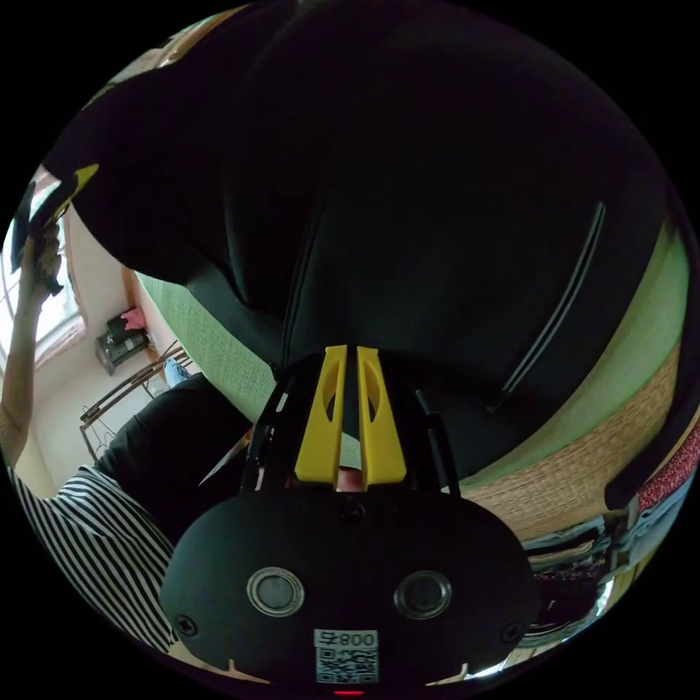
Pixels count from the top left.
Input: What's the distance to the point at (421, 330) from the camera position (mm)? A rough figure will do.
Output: The point at (421, 330) lies at roughly 120 millimetres from the camera.
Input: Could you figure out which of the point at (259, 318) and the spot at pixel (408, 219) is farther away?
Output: For the point at (259, 318) versus the spot at pixel (408, 219), the deeper object is the point at (259, 318).
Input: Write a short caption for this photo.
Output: Gripper over black clothing in a bright room
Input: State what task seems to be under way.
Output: handling or folding a black garment
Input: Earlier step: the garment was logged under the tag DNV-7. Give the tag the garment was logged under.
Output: DNV-7
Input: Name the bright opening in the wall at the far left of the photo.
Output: a window
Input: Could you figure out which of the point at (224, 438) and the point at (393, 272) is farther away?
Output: Of the point at (224, 438) and the point at (393, 272), the camera is farther from the point at (224, 438).
